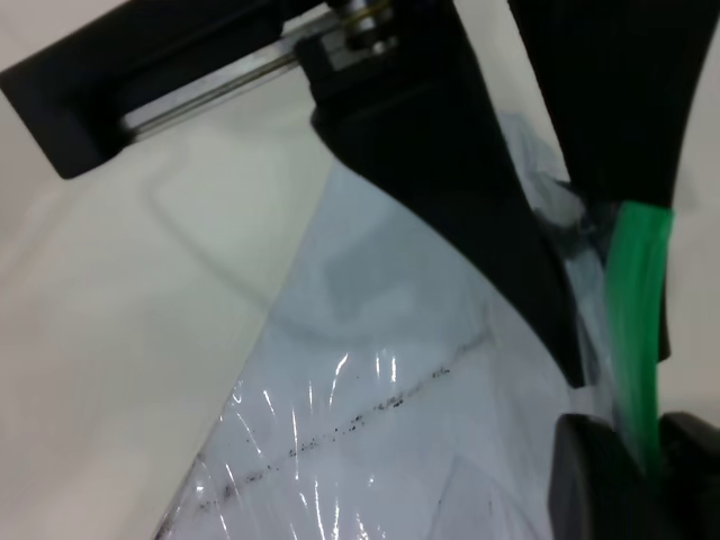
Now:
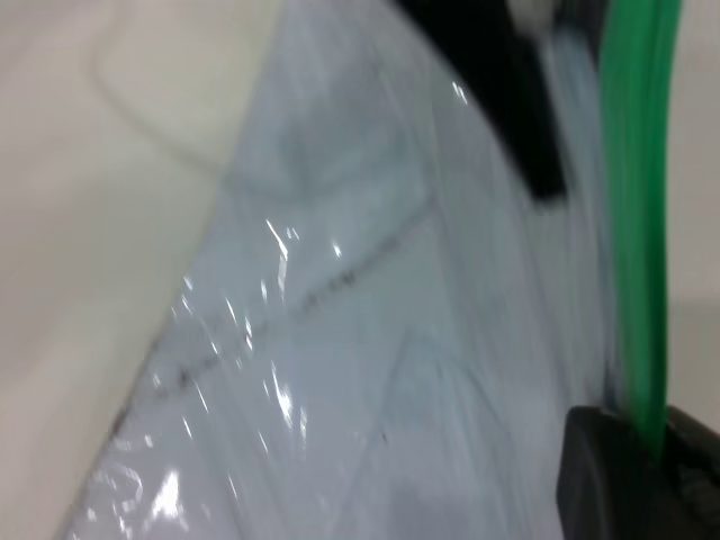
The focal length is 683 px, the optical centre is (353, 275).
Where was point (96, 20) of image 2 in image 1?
[161, 167]
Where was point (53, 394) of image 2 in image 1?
[97, 516]
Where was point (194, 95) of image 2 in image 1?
[246, 234]
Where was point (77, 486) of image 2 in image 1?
out of view
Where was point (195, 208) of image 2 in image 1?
[242, 338]
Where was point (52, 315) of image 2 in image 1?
[102, 438]
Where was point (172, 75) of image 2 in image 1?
[227, 216]
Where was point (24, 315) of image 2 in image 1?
[75, 437]
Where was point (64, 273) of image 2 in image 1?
[116, 397]
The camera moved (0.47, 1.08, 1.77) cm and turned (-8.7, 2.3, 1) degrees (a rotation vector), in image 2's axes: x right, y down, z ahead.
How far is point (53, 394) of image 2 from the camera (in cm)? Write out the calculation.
Same point in image 1: (97, 516)
Lens distortion: small
Without the rotation = (97, 516) rotated by (8.7, -2.3, -1) degrees = (80, 412)
Disparity in x = 80 - 53 = 27 px
Pixels from centre = 80 - 353 = -273 px
Depth = (focal length * move right - pixels from centre * move ahead) / disparity = (683 * 0.47 - (-273) * 1.77) / 27 = (321.01 - (-483.21)) / 27 = 804.22 / 27 = 29.8 cm
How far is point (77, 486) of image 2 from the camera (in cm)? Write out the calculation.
Same point in image 1: out of view, so can't triangulate
Depth by eye ~ 29.2 cm
